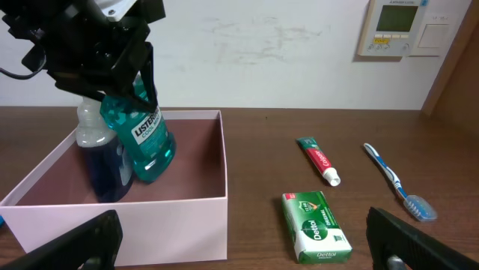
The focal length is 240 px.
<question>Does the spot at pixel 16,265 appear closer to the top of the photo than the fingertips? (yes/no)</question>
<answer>no</answer>
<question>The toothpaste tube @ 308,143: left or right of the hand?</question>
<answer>right</answer>
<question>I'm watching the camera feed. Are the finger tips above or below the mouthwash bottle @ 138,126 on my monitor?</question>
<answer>below</answer>
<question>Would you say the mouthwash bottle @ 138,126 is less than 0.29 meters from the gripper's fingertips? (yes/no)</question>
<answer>yes</answer>
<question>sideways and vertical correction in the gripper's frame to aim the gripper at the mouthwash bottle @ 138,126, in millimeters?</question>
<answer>left: 114 millimeters and down: 36 millimeters</answer>
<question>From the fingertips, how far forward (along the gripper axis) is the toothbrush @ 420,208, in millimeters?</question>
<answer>181 millimeters</answer>
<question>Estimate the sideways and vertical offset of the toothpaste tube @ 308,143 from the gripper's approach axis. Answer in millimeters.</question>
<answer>right: 132 millimeters and down: 136 millimeters</answer>
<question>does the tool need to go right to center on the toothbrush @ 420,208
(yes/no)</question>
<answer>yes</answer>
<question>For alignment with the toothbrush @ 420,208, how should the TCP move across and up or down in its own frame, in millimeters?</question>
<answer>right: 244 millimeters and down: 153 millimeters</answer>
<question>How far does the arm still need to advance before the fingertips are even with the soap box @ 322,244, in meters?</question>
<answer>0.111 meters</answer>
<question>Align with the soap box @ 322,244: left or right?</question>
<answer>right</answer>
